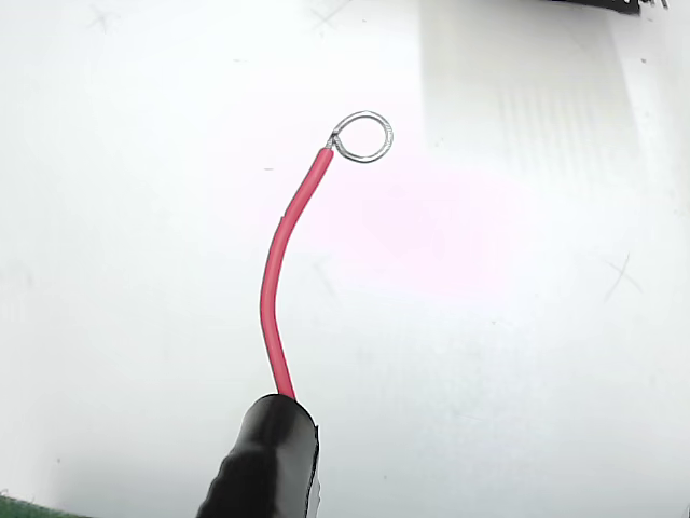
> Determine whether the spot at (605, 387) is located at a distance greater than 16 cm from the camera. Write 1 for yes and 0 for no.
1
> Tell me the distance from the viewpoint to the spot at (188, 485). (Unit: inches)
around 8.8 in
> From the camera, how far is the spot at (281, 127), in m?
around 0.282 m
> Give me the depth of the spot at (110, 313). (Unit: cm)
around 24.8 cm
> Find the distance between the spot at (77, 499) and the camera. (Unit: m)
around 0.220 m
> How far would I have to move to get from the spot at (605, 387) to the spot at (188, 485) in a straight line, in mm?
around 142 mm
